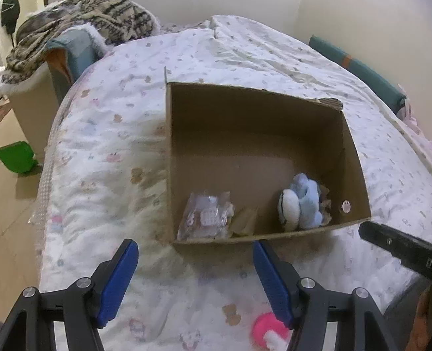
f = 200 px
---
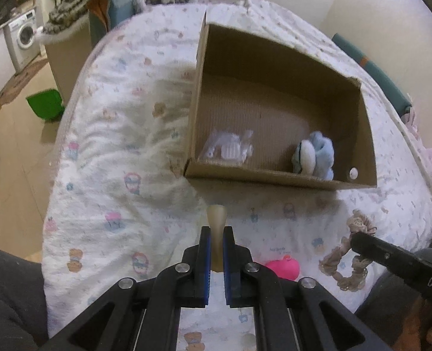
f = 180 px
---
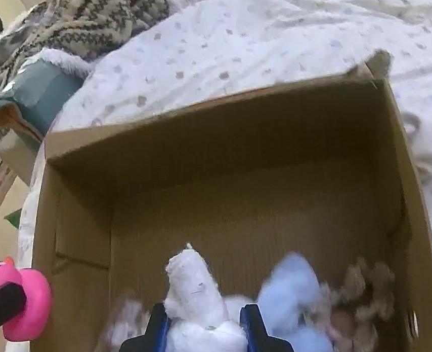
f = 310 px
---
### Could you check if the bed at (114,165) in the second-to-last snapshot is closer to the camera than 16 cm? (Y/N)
N.

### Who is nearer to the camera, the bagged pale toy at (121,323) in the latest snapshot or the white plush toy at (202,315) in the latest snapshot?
white plush toy

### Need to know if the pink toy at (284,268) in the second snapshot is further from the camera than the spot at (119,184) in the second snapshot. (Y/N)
N.

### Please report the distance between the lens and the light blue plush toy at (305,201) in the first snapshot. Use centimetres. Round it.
24

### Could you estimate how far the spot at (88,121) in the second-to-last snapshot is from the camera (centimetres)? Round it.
22

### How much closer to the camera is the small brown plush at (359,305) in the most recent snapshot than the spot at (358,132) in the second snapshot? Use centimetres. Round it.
4

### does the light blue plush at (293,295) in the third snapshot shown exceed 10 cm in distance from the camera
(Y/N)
Y.

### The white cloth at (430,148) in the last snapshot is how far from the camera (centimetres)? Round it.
24

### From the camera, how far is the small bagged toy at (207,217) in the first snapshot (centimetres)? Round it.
24

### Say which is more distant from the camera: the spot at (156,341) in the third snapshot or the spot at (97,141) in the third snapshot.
spot at (97,141) in the third snapshot

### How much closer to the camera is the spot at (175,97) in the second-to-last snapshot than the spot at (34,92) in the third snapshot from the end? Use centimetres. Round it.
17

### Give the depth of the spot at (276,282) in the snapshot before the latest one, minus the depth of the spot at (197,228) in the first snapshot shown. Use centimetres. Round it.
-18

